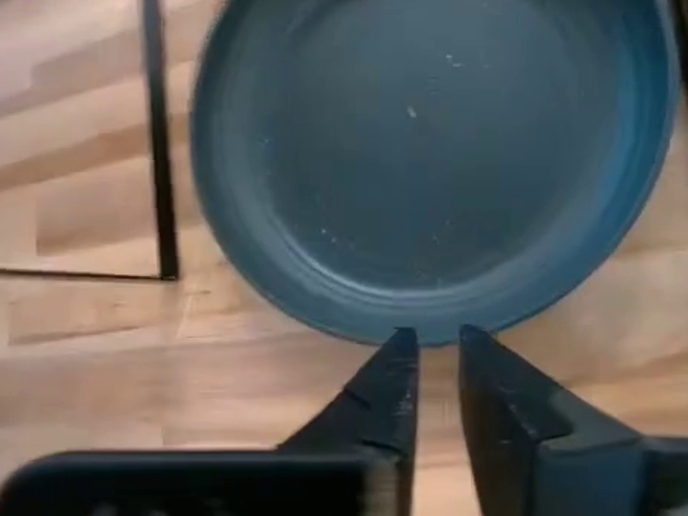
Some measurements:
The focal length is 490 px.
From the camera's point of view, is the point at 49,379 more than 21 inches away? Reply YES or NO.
NO

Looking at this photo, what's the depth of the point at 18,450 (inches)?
It's about 11.1 inches away.

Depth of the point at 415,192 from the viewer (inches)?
It's roughly 8.2 inches from the lens.

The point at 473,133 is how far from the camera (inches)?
About 7.9 inches.

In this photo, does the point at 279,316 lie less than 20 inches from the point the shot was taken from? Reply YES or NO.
YES

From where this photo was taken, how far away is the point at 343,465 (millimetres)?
It's about 35 millimetres away.

